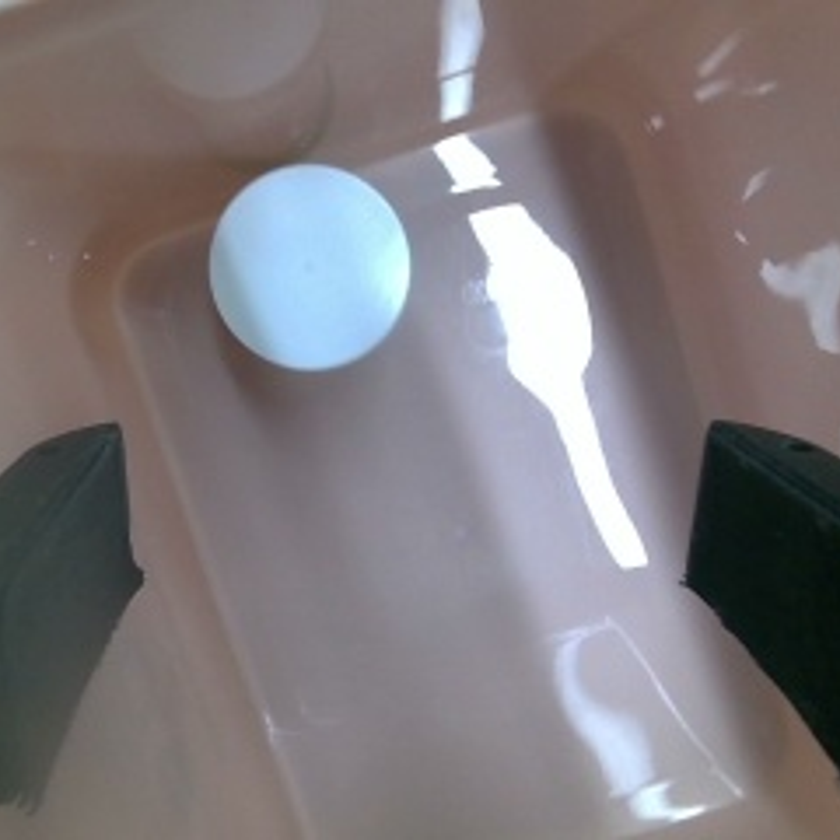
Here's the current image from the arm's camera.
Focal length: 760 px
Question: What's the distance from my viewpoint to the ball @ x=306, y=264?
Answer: 5.9 inches

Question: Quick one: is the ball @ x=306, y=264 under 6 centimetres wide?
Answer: yes

